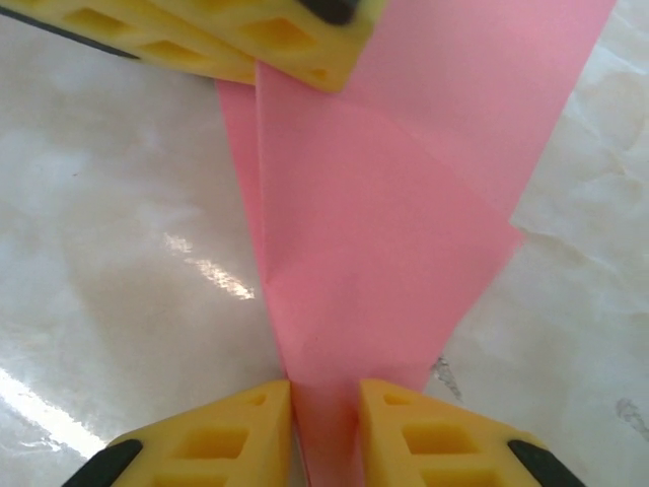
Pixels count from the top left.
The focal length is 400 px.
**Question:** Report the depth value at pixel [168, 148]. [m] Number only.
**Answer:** 0.101

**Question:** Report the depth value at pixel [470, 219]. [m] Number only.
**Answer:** 0.104

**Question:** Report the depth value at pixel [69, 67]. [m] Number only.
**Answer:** 0.101

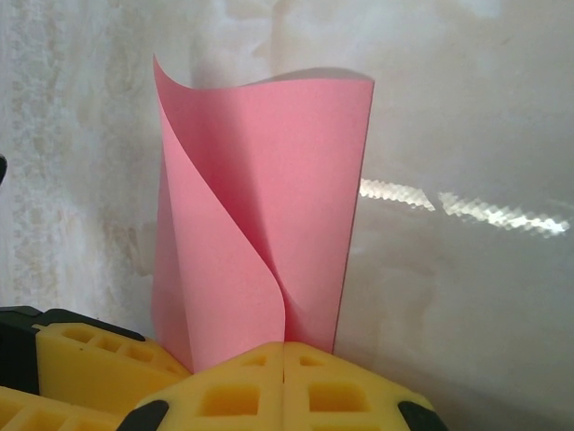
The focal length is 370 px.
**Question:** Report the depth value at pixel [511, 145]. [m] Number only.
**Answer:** 0.060

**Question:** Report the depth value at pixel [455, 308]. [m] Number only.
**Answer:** 0.067

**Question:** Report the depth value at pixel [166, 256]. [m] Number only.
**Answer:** 0.145

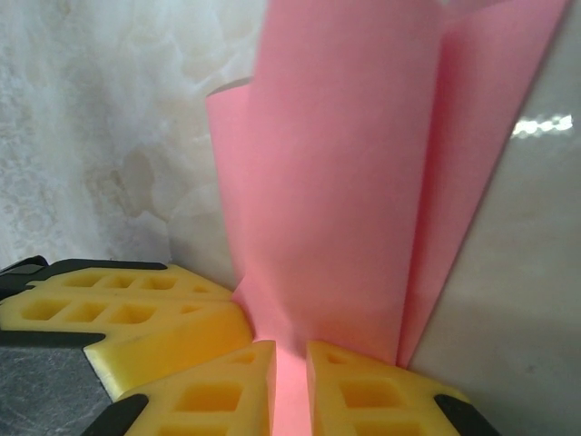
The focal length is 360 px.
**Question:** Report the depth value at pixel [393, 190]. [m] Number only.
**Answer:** 0.064

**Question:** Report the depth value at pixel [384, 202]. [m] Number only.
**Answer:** 0.066

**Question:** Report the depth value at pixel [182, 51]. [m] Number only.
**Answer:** 0.097

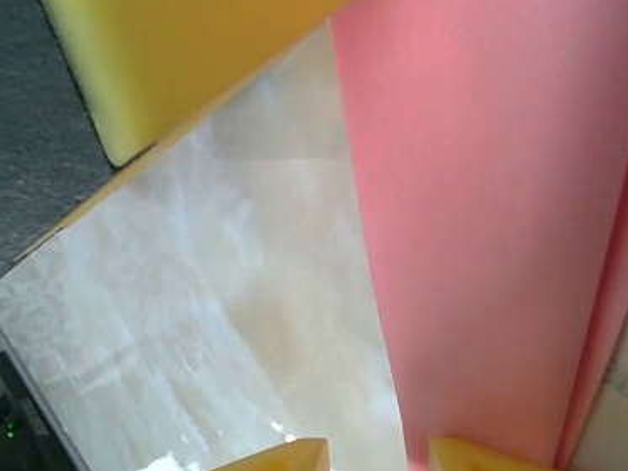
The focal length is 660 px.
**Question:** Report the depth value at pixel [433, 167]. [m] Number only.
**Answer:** 0.081

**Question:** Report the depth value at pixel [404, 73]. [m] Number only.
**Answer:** 0.080

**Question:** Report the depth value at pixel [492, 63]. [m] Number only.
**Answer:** 0.069

